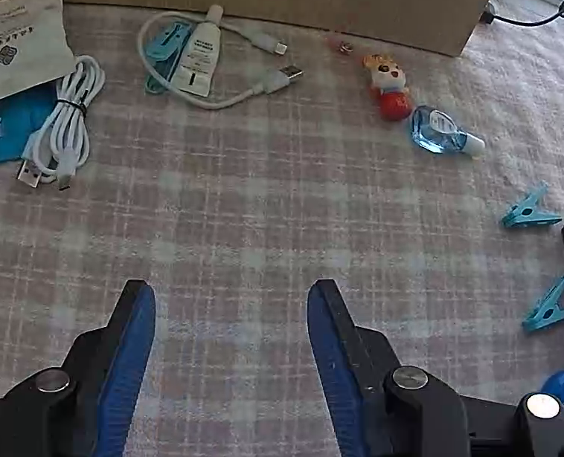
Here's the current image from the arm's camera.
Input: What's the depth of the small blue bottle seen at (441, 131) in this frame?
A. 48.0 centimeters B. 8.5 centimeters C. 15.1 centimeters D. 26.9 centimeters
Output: D.
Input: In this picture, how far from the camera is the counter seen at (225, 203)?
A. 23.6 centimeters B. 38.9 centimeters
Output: A.
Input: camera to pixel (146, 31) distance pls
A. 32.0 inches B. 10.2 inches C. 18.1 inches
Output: B.
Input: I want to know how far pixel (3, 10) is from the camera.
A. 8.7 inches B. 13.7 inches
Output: A.
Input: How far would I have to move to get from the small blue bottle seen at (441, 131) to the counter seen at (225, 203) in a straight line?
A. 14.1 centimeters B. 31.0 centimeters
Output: A.
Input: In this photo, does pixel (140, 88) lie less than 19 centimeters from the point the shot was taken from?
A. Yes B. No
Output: B.
